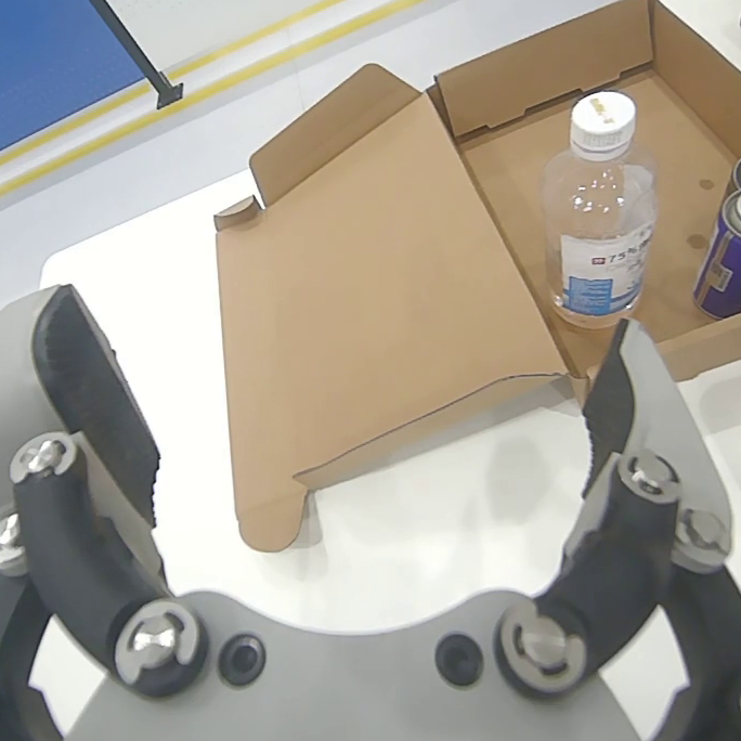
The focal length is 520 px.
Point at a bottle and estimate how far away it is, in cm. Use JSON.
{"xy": [599, 185], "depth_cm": 27.8}
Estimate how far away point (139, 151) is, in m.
2.24
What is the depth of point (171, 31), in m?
2.28
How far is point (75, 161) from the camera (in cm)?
238.0
